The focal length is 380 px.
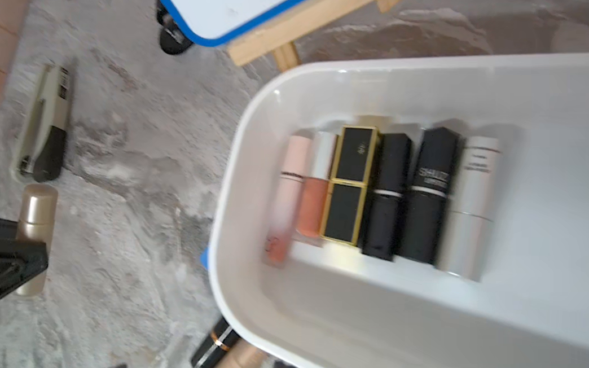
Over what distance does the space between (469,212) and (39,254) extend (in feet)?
0.792

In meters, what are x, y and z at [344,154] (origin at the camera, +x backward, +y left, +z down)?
(-0.267, -0.030, -0.019)

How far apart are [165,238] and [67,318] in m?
0.155

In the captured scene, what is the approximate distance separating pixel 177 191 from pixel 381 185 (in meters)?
0.190

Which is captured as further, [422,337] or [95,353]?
[95,353]

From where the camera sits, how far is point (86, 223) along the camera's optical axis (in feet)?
1.283

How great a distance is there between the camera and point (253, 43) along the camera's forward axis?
242 millimetres

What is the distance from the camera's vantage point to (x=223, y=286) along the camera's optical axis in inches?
9.46

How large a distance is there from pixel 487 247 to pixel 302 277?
11.2 cm

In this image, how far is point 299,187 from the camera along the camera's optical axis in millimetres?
283

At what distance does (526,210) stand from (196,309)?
237mm

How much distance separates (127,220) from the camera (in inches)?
14.46

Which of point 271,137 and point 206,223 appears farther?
point 206,223

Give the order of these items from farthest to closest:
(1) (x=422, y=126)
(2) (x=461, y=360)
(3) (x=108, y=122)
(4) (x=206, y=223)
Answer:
(3) (x=108, y=122), (4) (x=206, y=223), (1) (x=422, y=126), (2) (x=461, y=360)

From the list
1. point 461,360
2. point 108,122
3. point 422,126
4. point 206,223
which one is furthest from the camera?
point 108,122

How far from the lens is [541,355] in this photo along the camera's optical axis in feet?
0.760

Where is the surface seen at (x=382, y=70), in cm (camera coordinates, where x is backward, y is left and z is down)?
(-22.9, -4.6, -6.0)

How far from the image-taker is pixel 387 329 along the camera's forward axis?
26.0 centimetres

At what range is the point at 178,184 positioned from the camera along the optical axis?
353 millimetres

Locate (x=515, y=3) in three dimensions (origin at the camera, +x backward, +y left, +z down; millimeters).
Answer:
(-277, -134, -107)

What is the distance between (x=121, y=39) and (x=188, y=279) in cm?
29.8

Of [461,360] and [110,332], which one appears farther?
[110,332]

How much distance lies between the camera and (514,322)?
9.43 inches
